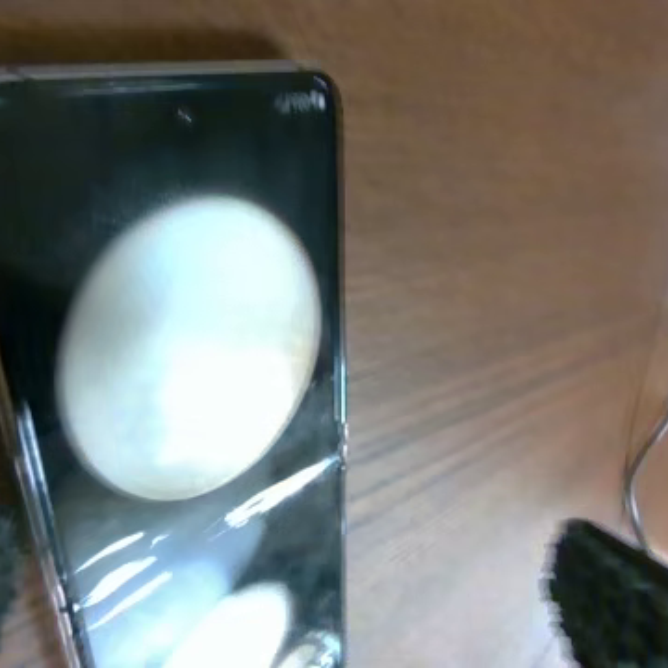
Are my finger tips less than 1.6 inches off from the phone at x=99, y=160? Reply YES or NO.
NO
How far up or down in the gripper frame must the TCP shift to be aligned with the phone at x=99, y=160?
up: 2.3 inches
